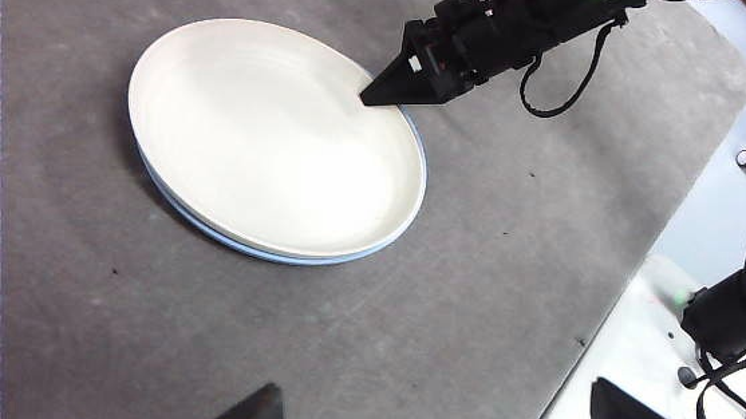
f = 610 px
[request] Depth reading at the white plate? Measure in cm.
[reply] 44 cm
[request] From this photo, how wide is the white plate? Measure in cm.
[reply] 20 cm
